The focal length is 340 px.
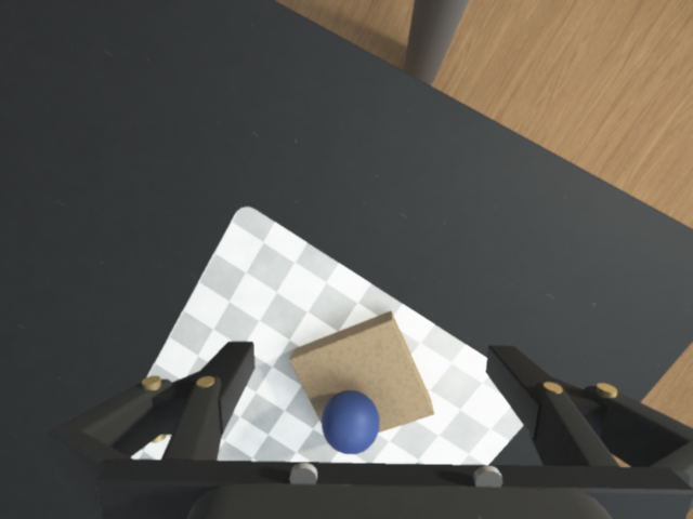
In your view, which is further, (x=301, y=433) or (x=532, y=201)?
(x=301, y=433)

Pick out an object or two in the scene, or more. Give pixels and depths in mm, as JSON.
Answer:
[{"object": "ball", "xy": [350, 422], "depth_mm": 305}, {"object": "box", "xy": [366, 370], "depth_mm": 350}]

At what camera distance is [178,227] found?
37.4 cm

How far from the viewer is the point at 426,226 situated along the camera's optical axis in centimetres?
34.5

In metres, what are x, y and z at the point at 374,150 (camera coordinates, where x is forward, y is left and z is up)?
(0.337, -0.027, 0.108)

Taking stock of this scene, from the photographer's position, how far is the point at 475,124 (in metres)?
0.32

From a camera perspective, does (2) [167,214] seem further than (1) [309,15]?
No

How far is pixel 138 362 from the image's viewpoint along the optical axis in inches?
16.24

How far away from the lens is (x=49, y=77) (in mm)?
359

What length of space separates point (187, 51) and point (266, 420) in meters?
0.41

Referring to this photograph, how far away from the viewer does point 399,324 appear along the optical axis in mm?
367

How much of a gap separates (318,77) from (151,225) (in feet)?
0.79

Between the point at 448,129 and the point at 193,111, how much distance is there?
0.845ft

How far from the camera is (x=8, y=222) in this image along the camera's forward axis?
0.40 metres

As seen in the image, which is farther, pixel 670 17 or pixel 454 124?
pixel 670 17

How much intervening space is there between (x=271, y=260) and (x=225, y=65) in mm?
199

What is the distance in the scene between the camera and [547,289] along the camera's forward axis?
344mm

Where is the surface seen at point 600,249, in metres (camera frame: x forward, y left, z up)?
(0.331, -0.247, 0.010)
